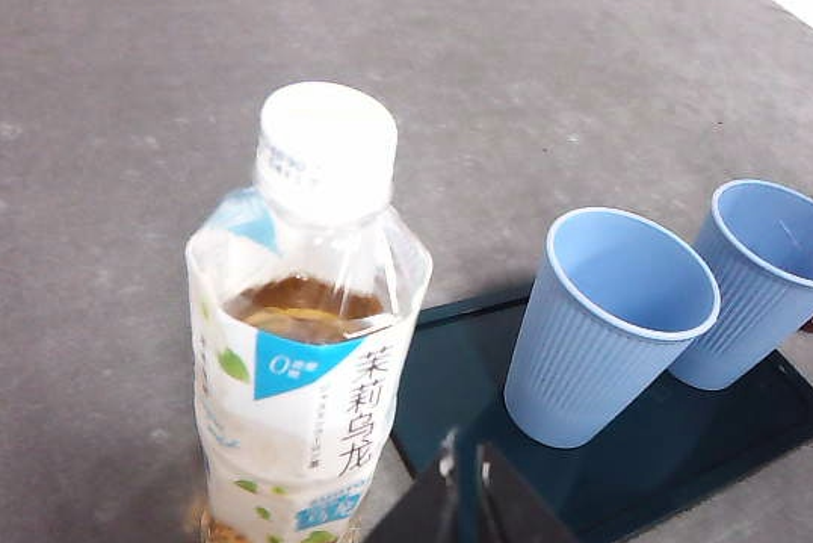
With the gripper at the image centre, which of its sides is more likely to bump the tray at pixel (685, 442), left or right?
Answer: Right.
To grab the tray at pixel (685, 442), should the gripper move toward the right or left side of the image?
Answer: Right.
